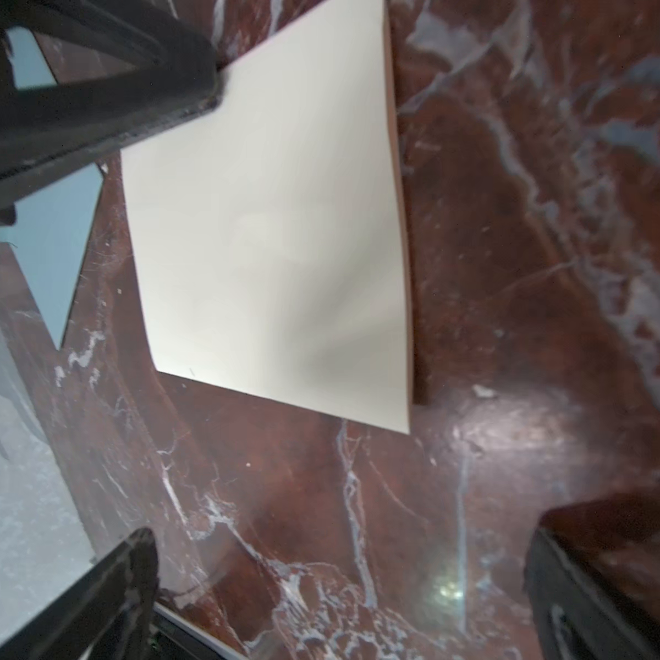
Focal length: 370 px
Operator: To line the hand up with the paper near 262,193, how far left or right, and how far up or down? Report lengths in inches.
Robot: To center the paper near 262,193 on the tool axis, the gripper moves 1 inch left and 3 inches up.
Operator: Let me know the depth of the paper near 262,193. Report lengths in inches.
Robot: The range from the camera to the paper near 262,193 is 5 inches.
